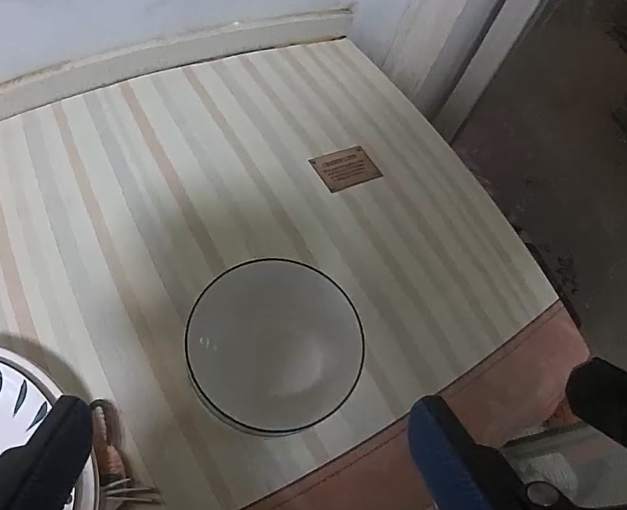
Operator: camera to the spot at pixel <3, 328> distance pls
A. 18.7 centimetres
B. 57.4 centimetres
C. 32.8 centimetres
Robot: C
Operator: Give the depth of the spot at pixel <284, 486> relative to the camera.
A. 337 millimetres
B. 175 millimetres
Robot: A
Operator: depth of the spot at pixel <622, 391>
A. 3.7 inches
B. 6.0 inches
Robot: A
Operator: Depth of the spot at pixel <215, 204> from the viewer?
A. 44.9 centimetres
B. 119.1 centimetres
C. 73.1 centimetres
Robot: A
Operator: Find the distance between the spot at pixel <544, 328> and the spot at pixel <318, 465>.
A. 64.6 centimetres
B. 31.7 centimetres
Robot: B
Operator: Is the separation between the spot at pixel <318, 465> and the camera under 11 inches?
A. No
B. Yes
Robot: A
